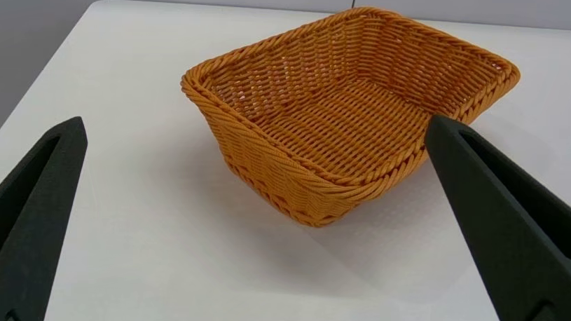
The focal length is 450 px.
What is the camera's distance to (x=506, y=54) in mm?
672

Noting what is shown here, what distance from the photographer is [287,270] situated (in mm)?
347

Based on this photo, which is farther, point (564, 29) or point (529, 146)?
point (564, 29)

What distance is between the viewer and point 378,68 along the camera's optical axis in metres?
0.544

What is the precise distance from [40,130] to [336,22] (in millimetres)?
325

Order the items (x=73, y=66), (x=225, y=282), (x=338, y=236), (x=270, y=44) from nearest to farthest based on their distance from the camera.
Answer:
1. (x=225, y=282)
2. (x=338, y=236)
3. (x=270, y=44)
4. (x=73, y=66)

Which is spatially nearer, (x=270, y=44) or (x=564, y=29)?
(x=270, y=44)

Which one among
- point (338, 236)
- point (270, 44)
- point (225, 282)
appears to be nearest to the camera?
point (225, 282)

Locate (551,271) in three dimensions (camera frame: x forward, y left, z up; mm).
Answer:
(82, -44, -19)

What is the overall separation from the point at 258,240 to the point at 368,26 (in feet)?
0.974

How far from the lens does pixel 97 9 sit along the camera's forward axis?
23.97 inches

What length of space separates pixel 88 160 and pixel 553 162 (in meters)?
0.465

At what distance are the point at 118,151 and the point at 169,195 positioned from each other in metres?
0.074

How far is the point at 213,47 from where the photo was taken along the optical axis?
0.574 meters

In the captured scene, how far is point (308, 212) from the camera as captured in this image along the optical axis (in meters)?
0.351

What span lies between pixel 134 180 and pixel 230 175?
8.6 cm

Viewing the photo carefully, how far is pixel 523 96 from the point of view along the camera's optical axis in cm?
59.3

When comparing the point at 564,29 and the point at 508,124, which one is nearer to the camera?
the point at 508,124

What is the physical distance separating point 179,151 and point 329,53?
204mm

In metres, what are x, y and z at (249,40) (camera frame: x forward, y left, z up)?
(0.600, 0.049, 0.161)

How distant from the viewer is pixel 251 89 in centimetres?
43.5

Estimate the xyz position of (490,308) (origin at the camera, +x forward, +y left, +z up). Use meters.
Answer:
(0.355, -0.149, -0.108)

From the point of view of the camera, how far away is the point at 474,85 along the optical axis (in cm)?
47.5
